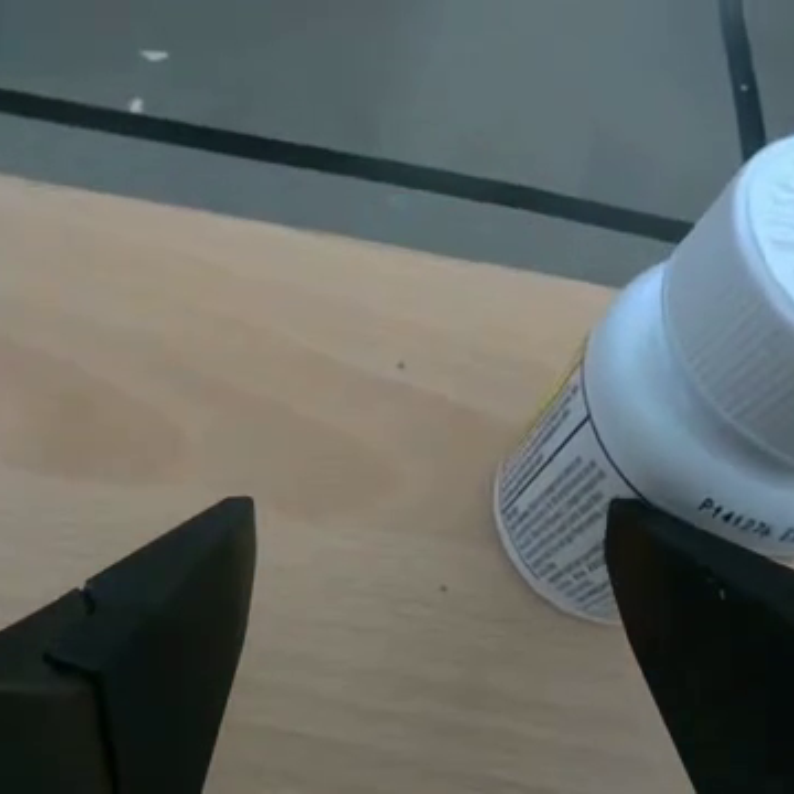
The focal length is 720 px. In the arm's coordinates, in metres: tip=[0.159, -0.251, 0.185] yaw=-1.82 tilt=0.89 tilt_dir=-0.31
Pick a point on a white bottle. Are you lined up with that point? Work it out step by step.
White bottle: pixel (777, 398)
Going straight down, the gripper lands at: (400, 614)
Offset right in the picture ~ 0.035 m
Offset up in the picture ~ 0.005 m
Picture right, in the arm's axes = (cos(yaw), sin(yaw)) = (cos(-1.82), sin(-1.82)) = (-0.247, -0.969)
Picture up, in the arm's axes = (-sin(yaw), cos(yaw)) = (0.969, -0.247)
Move = offset right * picture right + offset up * picture up = 0.035 * (-0.247, -0.969) + 0.005 * (0.969, -0.247) = (-0.004, -0.035) m
Goal = tip + move = (0.159, -0.251) + (-0.004, -0.035) = (0.155, -0.286) m
Length of the move = sqrt((-0.004)**2 + (-0.035)**2) = 0.035 m
Lined up (within 0.02 m)? 0.035 >= 0.02, so no
